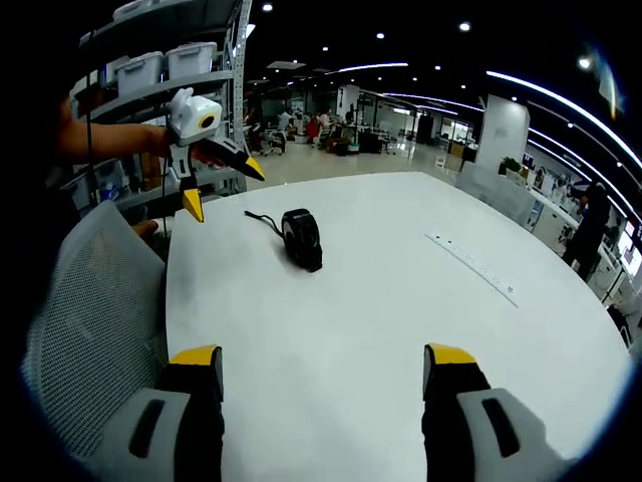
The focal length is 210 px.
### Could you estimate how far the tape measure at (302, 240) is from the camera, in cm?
34.4 cm.

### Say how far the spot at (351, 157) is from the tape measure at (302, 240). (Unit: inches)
173.5 in.

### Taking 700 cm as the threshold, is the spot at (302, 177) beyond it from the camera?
Nope.

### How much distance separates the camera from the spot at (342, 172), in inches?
130.1 in.

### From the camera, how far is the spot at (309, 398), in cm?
19.5 cm.

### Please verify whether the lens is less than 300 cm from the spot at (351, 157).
Nope.

